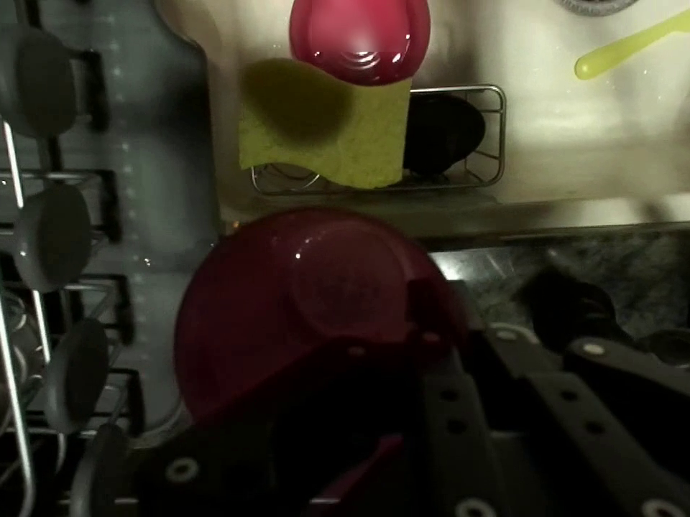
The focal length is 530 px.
1. At what distance from the camera does the point at (588, 174) appear?
Maybe 0.418 m.
2. Is the point at (629, 489) at a shallower depth than the point at (115, 371)? Reply YES or NO.
YES.
3. I want to know how far the point at (202, 218) is from the camera.
Depth: 0.301 m.
4. So how much further back is the point at (577, 171) than the point at (528, 355), then?
About 0.307 m further away.
5. Please tell me the depth of the point at (8, 62) as seen from the camera.
It's about 0.175 m away.
6. What is the true 3D distance from the point at (115, 371) to the point at (588, 174)?
Roughly 0.372 m.
